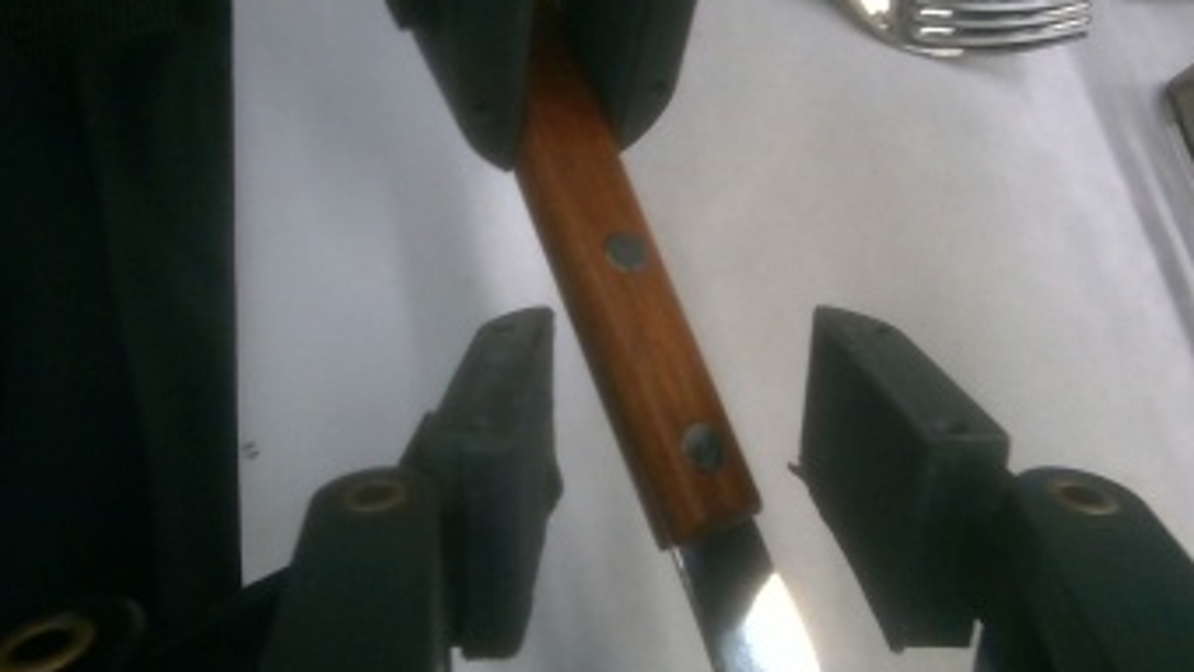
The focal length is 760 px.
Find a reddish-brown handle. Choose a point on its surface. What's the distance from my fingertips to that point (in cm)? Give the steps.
Where the fingertips would meet: at (672, 360), depth ~ 11.2 cm
Reddish-brown handle: at (698, 491), depth ~ 8.9 cm
Forward = object depth - fingertip depth = 8.9 - 11.2 = -2.3 cm
Right of the fingertips ~ 0.1 cm
Down from the fingertips ~ 1.4 cm
Distance = sqrt(forward**2 + right**2 + down**2) = sqrt((-2.3)**2 + 0.1**2 + 1.4**2) = 2.7 cm
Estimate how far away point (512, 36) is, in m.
0.092
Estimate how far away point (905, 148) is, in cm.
19.1
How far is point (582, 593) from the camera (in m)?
0.142
